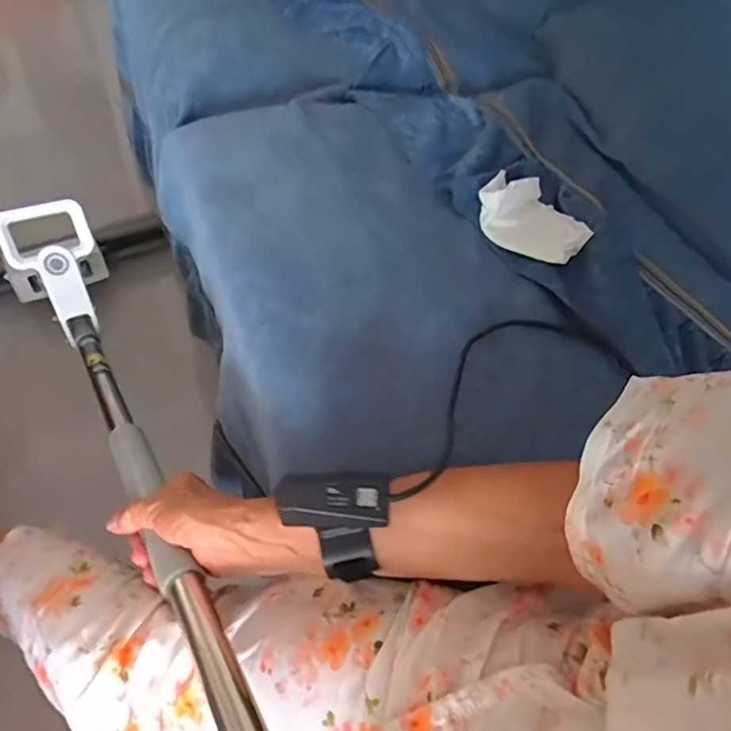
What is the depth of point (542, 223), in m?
0.585
